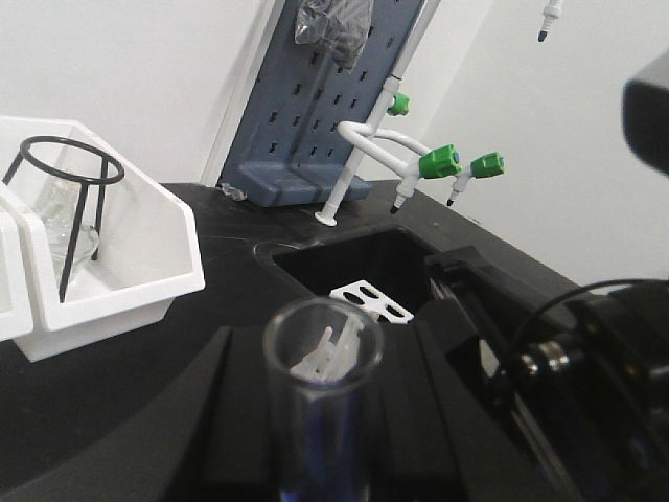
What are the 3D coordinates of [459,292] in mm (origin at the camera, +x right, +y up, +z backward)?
(52, -22, -196)

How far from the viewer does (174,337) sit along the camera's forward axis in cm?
50.0

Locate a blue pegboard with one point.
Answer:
[313, 115]

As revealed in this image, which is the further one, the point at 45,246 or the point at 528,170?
the point at 528,170

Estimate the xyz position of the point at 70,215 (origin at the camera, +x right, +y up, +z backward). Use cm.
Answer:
(-22.0, 1.6, -46.3)

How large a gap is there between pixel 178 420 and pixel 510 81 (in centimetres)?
147.3

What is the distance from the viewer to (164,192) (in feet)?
1.635

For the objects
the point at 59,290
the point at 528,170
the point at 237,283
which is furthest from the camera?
the point at 528,170

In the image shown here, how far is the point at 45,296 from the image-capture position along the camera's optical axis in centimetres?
36.7

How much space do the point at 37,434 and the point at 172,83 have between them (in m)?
0.500

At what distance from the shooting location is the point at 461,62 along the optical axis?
1.450 meters

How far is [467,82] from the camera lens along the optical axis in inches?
57.09

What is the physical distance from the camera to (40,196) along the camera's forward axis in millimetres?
477

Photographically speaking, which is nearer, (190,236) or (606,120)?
(190,236)

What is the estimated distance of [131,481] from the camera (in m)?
0.067

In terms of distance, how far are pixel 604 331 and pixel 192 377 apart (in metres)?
0.107

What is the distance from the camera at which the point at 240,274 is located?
66.1cm

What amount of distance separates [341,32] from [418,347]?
0.758m

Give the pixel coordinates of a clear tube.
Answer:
[313, 439]
